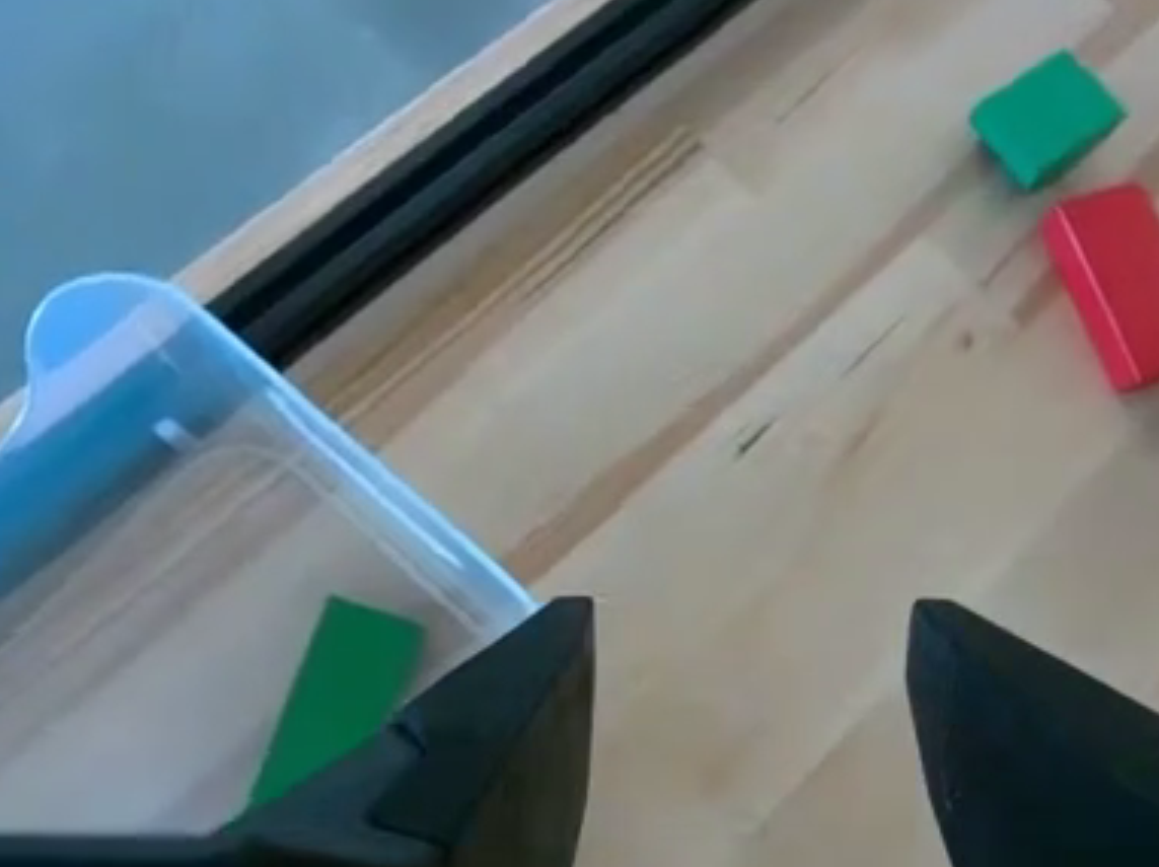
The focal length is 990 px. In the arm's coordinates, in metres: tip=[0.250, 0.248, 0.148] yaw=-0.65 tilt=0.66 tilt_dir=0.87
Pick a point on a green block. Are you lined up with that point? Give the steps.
Green block: at (1047, 117)
Going straight down, the gripper lands at: (695, 734)
Error right in the image ≈ 0.107 m
Error up in the image ≈ 0.181 m
Image right, in the arm's axes = (cos(yaw), sin(yaw)) = (cos(-0.65), sin(-0.65)) = (0.796, -0.605)
Image up, in the arm's axes = (-sin(yaw), cos(yaw)) = (0.605, 0.796)
Move = error right * image right + error up * image up = 0.107 * (0.796, -0.605) + 0.181 * (0.605, 0.796) = (0.195, 0.079) m
Goal = tip + move = (0.250, 0.248) + (0.195, 0.079) = (0.445, 0.327) m
Length of the move = sqrt(0.195^2 + 0.079^2) = 0.210 m
Lined up (within 0.02 m)? 0.210 >= 0.02, so no
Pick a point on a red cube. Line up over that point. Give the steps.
Red cube: at (1114, 257)
Going straight down, the gripper lands at: (695, 734)
Error right in the image ≈ 0.125 m
Error up in the image ≈ 0.138 m
Image right, in the arm's axes = (cos(yaw), sin(yaw)) = (cos(-0.65), sin(-0.65)) = (0.796, -0.605)
Image up, in the arm's axes = (-sin(yaw), cos(yaw)) = (0.605, 0.796)
Move = error right * image right + error up * image up = 0.125 * (0.796, -0.605) + 0.138 * (0.605, 0.796) = (0.183, 0.034) m
Goal = tip + move = (0.250, 0.248) + (0.183, 0.034) = (0.433, 0.282) m
Length of the move = sqrt(0.183^2 + 0.034^2) = 0.186 m
Lined up already (within 0.02 m)? 0.186 >= 0.02, so no
